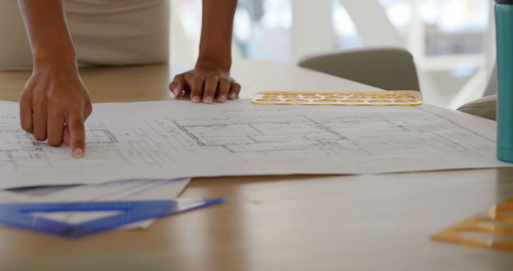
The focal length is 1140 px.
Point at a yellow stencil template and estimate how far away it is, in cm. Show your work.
Pixel: (341, 99)
Edge pixels: (254, 99), (421, 99)
Apparent size = 421 - 254 = 167 px
Real size ≈ 24.0 cm
Depth = focal length * real size / apparent size = 1140 * 24.0 / 167 = 163.8 cm
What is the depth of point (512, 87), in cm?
121.2
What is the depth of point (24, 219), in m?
1.10
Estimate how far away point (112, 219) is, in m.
1.09
